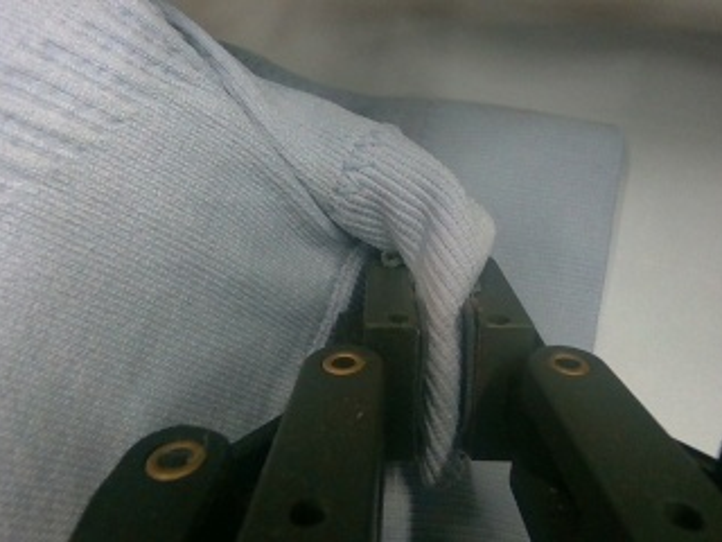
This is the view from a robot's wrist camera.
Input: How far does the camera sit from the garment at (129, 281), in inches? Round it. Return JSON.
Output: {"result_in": 4}
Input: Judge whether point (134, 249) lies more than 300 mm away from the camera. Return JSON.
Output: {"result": false}
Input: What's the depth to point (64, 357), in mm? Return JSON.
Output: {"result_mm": 107}
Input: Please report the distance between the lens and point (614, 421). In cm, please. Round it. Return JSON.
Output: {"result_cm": 6}
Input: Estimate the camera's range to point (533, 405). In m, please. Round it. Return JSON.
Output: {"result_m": 0.07}
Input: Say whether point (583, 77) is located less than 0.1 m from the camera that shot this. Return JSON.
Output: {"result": false}
